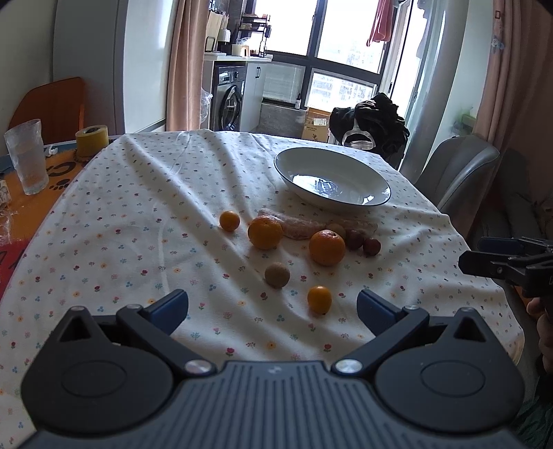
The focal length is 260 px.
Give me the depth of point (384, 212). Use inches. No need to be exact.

17in

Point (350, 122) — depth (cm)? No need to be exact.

126cm

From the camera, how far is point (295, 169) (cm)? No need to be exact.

46cm

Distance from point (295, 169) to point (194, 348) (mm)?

359mm

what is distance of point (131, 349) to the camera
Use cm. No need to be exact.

6cm

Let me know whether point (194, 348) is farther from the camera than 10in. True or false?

false

